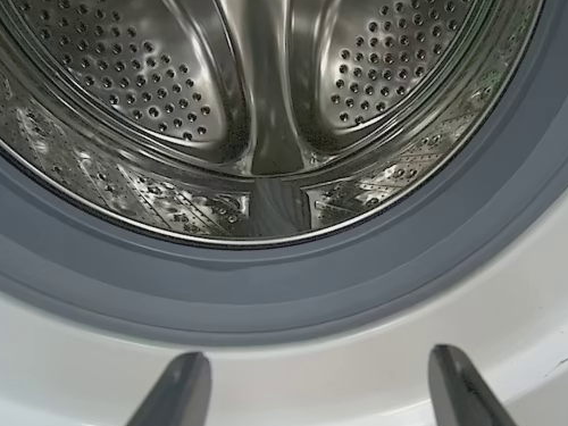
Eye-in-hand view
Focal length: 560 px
**Of the spot at x=298, y=287 and the spot at x=559, y=22, which lies nearer to the camera?**
spot at x=559, y=22

**Find the distance between the spot at x=298, y=287 and the spot at x=126, y=50. Give it in cm. Just the number.**
31.2

**Next, the distance between the spot at x=559, y=22 and the spot at x=248, y=362. Give it in cm. Just the number.**
20.8

**Please tell me the depth of the spot at x=126, y=50 as seen from the camera. Give it in cm. Just the number.**
49.1

**Estimate the camera's range to the spot at x=527, y=178. Give it in cm. Just the number.**
22.7

**Is the spot at x=258, y=27 or is the spot at x=84, y=374 the farther one from the camera?**
spot at x=258, y=27

